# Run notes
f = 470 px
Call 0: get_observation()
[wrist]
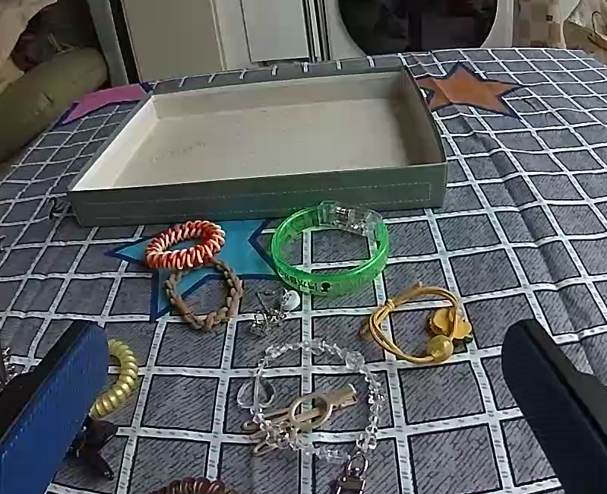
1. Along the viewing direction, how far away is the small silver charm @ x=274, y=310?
The small silver charm @ x=274, y=310 sits about 26.8 centimetres away.
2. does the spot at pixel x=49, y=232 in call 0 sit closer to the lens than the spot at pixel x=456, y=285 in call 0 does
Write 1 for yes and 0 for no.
0
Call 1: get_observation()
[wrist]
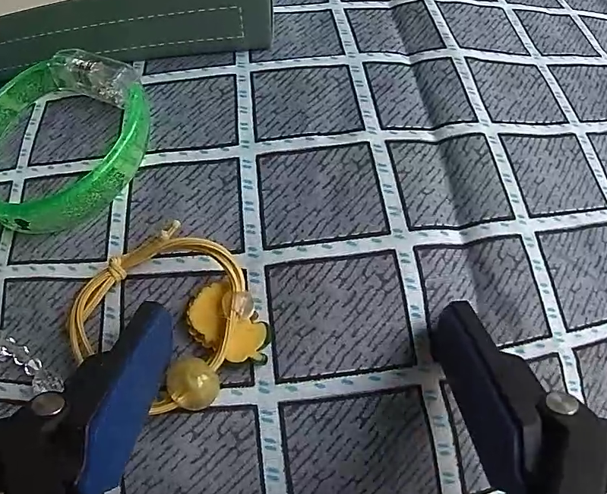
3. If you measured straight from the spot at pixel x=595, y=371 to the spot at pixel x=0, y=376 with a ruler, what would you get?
Close to 17.6 centimetres.
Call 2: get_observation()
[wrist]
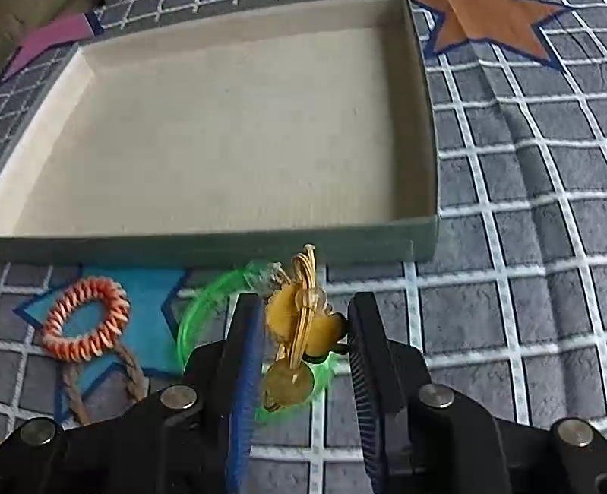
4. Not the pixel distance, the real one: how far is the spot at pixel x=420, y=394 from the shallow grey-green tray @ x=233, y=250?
Roughly 15.4 centimetres in a straight line.
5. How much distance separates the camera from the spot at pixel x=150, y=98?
33.3 centimetres.
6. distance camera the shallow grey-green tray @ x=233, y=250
I'd say 22.0 centimetres.
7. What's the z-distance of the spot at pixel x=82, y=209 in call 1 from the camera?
About 13.6 centimetres.
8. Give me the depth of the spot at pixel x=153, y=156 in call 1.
15.1 centimetres, roughly.
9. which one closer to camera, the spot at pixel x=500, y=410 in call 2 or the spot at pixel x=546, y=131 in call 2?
It looks like the spot at pixel x=500, y=410 in call 2 is nearer.
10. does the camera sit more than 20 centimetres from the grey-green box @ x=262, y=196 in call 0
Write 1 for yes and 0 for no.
1
